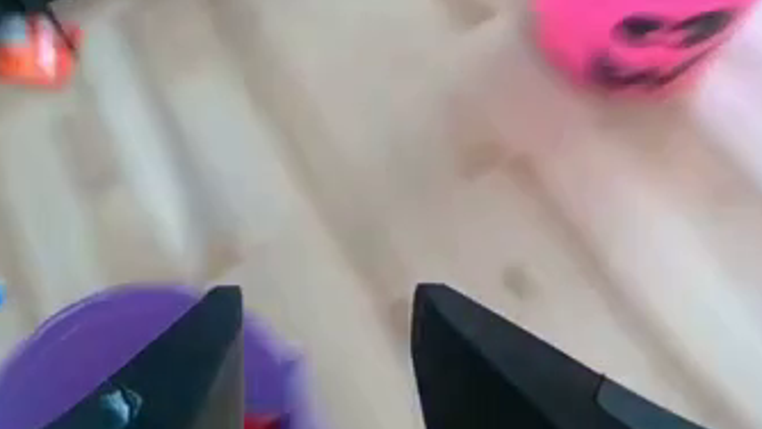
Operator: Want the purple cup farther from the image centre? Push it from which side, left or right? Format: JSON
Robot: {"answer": "right"}
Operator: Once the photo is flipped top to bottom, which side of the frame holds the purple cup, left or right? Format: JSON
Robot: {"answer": "left"}
